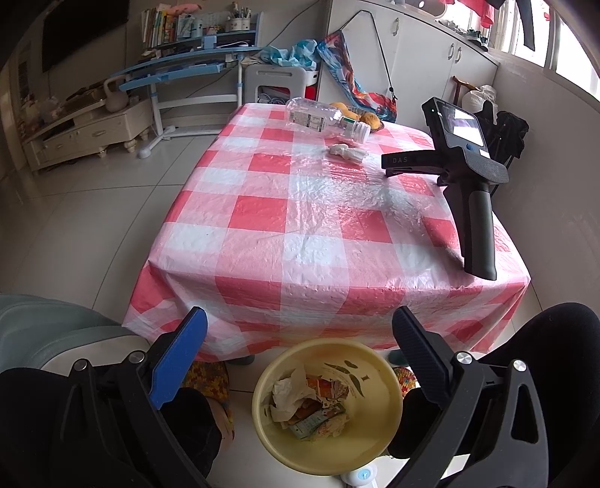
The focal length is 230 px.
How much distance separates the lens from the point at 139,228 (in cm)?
75.1

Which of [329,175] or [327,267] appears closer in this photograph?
[327,267]

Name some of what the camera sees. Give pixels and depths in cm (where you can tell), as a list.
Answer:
- crumpled white tissue [347, 151]: 33.1 cm
- yellow bin [379, 379]: 31.5 cm
- empty clear plastic bottle [324, 119]

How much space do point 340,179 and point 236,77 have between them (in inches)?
53.38

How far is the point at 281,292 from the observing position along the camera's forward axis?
189mm

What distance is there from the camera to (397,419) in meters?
0.267

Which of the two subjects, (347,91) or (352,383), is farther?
(347,91)

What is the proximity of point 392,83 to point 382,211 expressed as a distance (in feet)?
4.092

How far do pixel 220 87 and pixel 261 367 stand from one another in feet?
5.036

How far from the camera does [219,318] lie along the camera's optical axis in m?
0.259

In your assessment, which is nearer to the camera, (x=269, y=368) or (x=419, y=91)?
(x=269, y=368)

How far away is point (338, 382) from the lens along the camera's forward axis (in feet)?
1.447

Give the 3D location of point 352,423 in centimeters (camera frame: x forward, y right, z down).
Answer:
(35.8, 11.1, 36.8)

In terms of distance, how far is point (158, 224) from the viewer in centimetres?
77.6

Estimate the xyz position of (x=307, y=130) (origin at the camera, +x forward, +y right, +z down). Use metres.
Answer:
(0.390, 0.017, -0.209)

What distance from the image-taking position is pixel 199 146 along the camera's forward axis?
1.195 meters

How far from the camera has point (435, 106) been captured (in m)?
0.200

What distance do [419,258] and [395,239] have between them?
0.034 metres
